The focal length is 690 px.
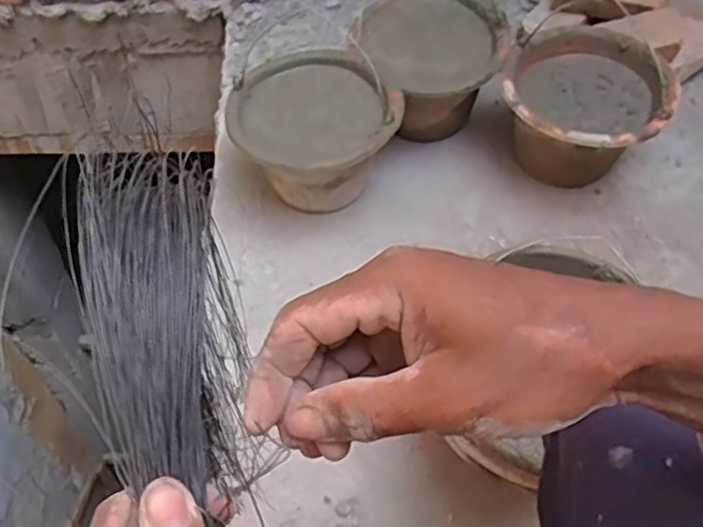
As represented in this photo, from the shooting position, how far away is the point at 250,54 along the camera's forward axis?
1.333m

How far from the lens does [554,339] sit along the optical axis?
0.789ft

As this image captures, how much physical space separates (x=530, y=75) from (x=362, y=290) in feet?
2.996

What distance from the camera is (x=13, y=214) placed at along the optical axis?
193.5 centimetres

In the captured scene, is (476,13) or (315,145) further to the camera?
(476,13)

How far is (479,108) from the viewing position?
3.881ft

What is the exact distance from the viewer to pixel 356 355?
29.6 centimetres

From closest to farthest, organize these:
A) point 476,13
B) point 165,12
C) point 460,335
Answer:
point 460,335, point 476,13, point 165,12

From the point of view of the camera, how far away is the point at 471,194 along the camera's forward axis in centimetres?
111.9

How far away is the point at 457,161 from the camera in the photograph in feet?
3.731

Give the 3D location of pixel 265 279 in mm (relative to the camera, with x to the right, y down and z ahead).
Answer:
(-129, 25, 1018)

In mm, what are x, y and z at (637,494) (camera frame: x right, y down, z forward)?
(156, 126, 383)

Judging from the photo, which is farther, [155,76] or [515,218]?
[155,76]

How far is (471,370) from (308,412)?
0.064m

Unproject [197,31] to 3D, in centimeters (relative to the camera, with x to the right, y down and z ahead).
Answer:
(-32.9, -49.5, 145.4)

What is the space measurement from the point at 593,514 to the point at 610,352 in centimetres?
19.4

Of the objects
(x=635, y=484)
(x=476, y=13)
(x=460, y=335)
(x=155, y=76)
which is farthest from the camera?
(x=155, y=76)

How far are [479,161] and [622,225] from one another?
243 mm

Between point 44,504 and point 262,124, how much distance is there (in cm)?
196.7

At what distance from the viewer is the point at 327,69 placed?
3.507 feet

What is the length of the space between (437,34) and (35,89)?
0.994 m

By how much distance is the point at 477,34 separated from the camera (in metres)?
1.119

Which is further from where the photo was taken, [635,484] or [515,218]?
[515,218]
